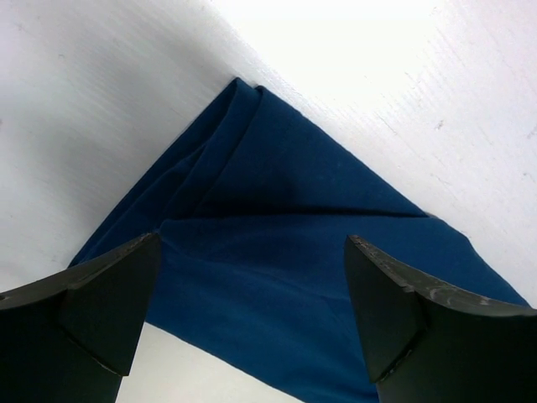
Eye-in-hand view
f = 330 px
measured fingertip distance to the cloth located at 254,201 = 5 cm
